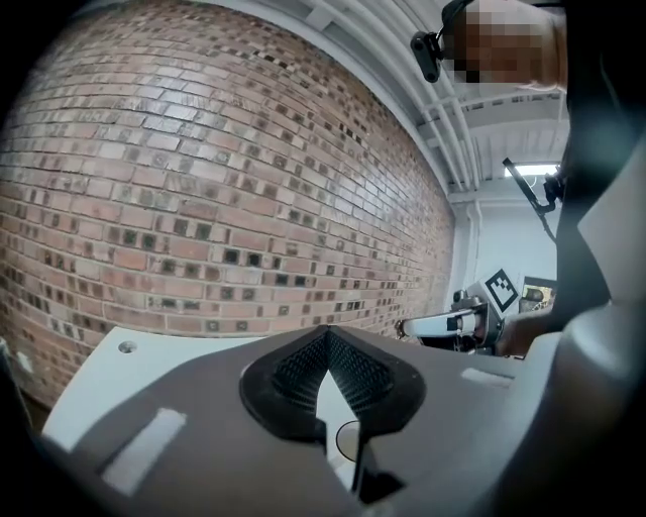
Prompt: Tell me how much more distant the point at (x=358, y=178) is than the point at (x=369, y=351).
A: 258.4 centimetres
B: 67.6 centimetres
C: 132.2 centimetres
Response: B

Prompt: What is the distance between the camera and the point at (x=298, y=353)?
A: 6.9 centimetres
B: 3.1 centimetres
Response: A

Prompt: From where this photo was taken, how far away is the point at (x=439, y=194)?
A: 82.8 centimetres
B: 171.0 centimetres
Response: B

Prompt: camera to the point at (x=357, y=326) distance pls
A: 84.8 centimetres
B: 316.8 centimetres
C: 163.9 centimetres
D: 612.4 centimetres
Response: A

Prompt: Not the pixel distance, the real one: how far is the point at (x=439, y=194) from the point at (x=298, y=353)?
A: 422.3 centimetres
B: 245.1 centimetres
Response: B

